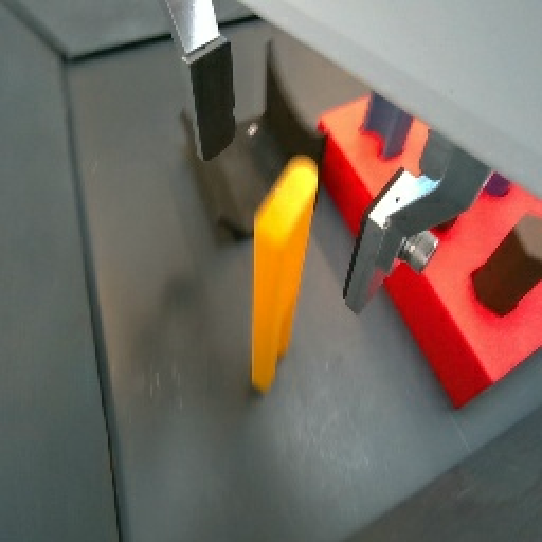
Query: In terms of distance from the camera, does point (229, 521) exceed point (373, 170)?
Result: no
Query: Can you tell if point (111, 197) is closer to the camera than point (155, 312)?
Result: no
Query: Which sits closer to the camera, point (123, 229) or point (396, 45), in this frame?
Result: point (396, 45)
